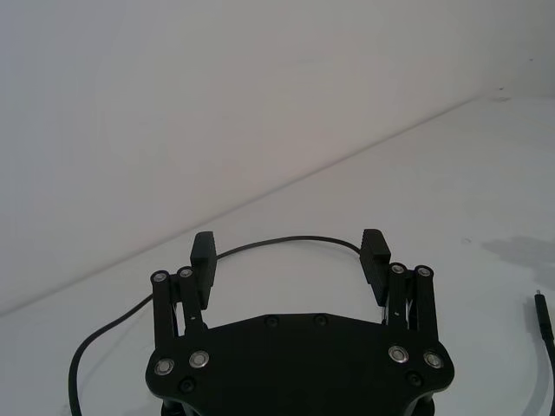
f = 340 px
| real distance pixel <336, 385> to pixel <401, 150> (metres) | 0.534 |
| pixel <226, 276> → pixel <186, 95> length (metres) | 0.224 |
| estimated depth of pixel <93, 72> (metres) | 0.362 |
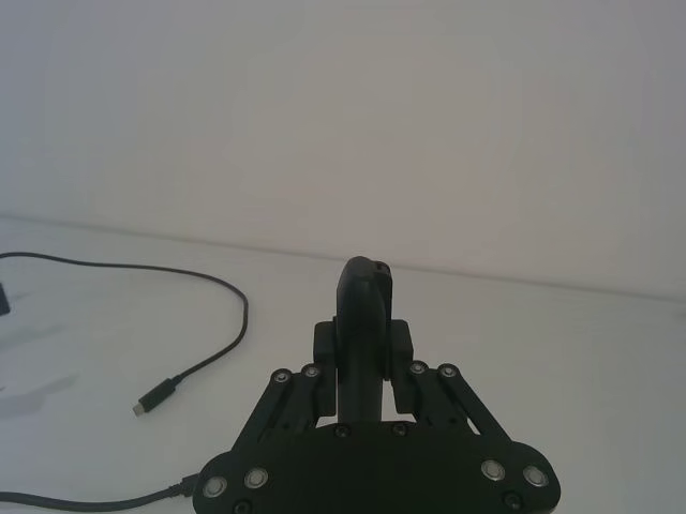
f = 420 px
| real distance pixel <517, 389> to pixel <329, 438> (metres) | 0.275 |
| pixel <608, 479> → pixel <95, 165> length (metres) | 0.702 |
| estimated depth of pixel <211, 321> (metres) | 0.415 |
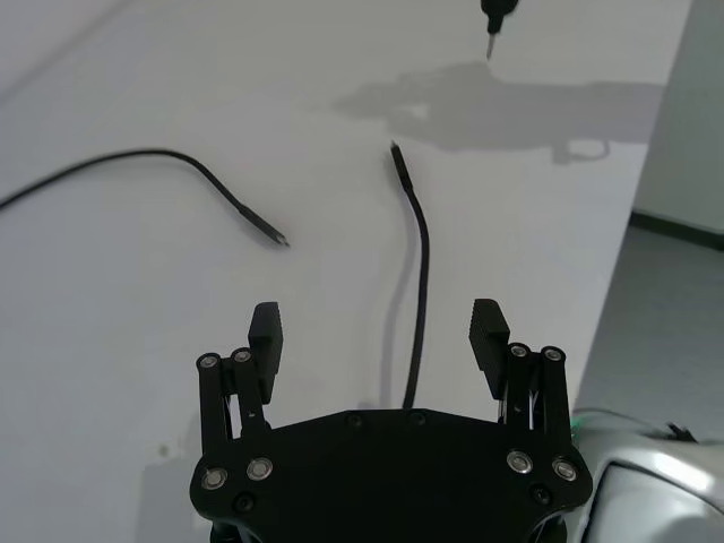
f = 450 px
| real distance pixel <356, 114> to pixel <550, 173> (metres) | 0.146 |
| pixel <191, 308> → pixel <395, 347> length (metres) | 0.118 |
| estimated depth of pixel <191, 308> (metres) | 0.255 |
